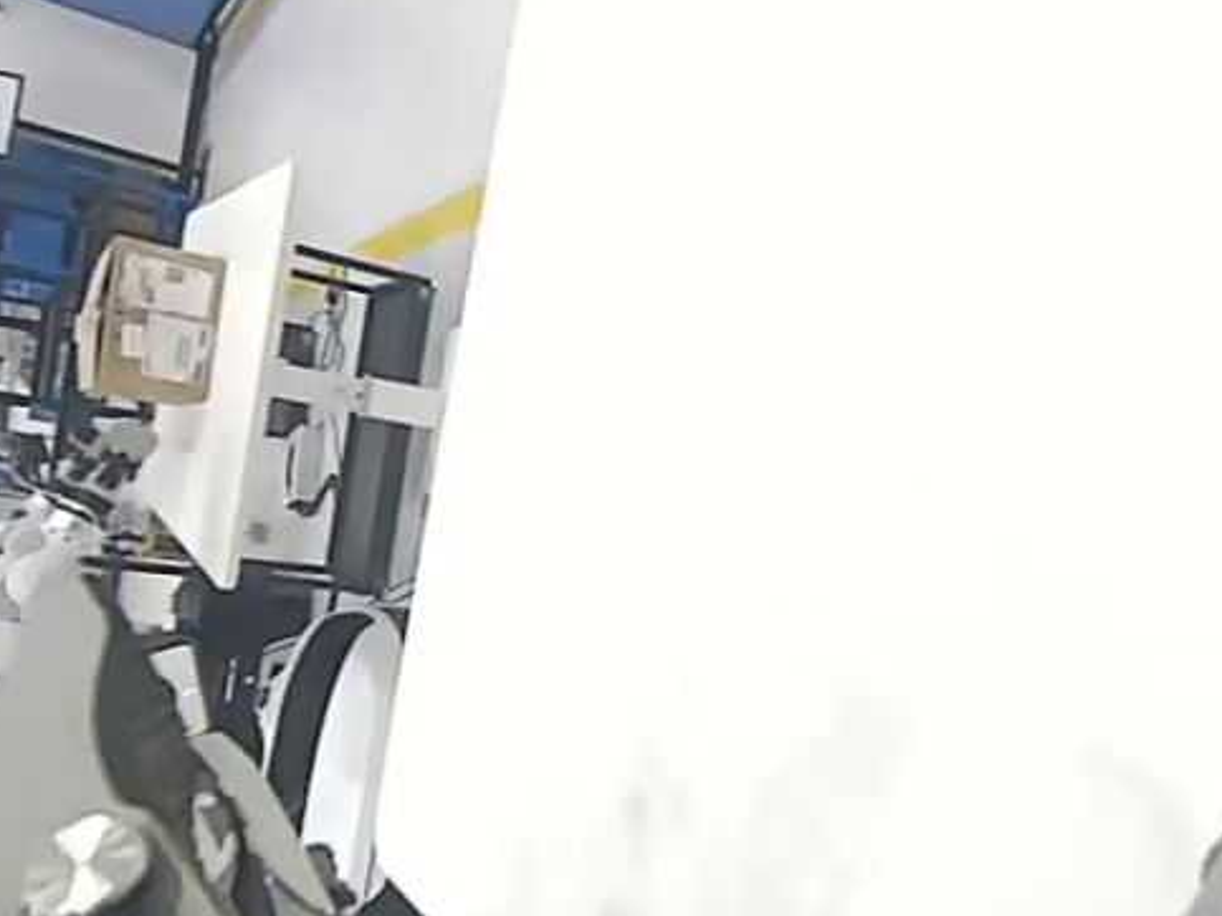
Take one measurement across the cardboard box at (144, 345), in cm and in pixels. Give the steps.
True span ≈ 24.8 cm
Endpoints: (136, 404), (158, 243)
Span in the image = sqrt((158 - 136)^2 + (404 - 243)^2) = 162 px
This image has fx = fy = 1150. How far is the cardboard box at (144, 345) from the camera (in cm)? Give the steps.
Distance from the camera = focal length * true span / span in the image = 1150 * 24.8 / 162 = 176.0 cm
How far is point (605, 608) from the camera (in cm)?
50.9
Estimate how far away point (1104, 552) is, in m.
0.299
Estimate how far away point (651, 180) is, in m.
0.529
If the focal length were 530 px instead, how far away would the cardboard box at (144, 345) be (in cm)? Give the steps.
Distance from the camera = focal length * true span / span in the image = 530 * 24.8 / 162 = 81.1 cm
